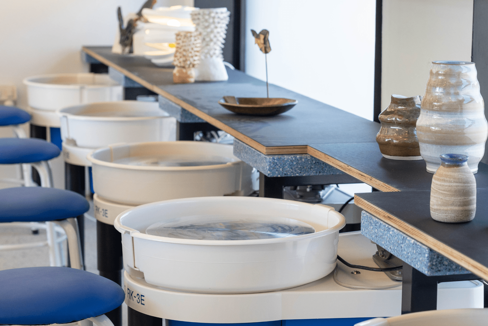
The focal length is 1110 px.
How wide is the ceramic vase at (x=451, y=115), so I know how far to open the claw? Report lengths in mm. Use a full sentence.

The true width of the ceramic vase at (x=451, y=115) is 124 millimetres.

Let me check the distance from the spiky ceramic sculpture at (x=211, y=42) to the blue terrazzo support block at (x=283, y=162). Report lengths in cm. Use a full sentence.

A string stretched from the spiky ceramic sculpture at (x=211, y=42) to the blue terrazzo support block at (x=283, y=162) would measure 143.8 centimetres.

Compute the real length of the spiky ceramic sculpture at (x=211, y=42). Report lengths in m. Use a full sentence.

The actual length of the spiky ceramic sculpture at (x=211, y=42) is close to 0.253 metres.

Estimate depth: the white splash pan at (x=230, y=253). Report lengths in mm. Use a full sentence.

The camera is separated from the white splash pan at (x=230, y=253) by 2062 millimetres.

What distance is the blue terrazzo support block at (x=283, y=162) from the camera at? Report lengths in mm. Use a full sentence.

The blue terrazzo support block at (x=283, y=162) is at a depth of 2553 millimetres.

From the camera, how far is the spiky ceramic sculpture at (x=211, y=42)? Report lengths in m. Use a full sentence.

The spiky ceramic sculpture at (x=211, y=42) appears at a camera distance of 3.885 metres.

